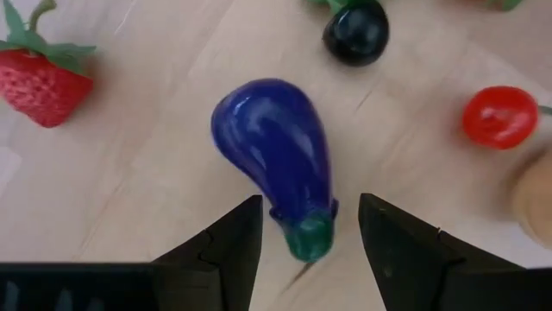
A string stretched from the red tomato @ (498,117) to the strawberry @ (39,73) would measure 17.2 cm.
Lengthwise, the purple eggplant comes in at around 5.8 cm.
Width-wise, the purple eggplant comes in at 3.0 cm.
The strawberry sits 10.3 cm from the camera.
